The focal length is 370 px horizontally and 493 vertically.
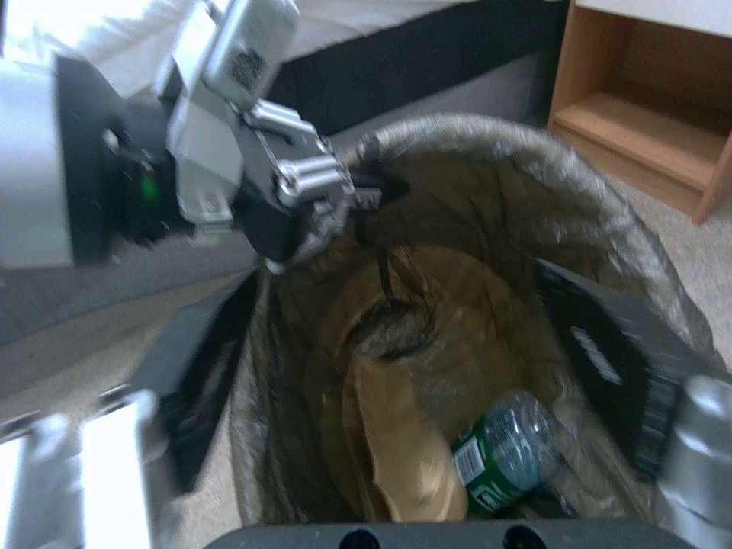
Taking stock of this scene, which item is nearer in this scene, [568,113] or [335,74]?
[335,74]

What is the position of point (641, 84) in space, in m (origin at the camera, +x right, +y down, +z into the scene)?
(0.753, -0.392, 1.010)

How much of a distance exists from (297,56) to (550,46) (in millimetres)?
610

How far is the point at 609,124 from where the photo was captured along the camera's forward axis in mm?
916

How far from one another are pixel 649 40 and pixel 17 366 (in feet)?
4.968

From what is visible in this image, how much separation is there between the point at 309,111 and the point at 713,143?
2.897ft

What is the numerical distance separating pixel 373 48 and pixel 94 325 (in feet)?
2.142

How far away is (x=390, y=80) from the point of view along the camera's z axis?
2.374 feet

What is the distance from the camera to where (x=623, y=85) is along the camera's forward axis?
3.332ft

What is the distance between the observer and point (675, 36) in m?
0.915

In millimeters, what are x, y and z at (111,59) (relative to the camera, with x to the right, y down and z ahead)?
(-331, -208, 474)

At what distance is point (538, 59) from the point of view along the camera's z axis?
2.852ft

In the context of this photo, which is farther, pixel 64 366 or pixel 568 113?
pixel 568 113

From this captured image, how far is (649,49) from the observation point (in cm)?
97.0

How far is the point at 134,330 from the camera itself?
2.222 feet

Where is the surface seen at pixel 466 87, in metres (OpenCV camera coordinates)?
(0.215, -0.307, 0.808)

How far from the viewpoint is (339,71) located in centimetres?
67.5

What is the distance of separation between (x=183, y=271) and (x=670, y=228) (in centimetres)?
98.4

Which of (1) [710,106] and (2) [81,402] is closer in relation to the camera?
(2) [81,402]

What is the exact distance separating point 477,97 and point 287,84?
0.436 metres

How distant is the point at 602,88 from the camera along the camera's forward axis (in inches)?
38.50
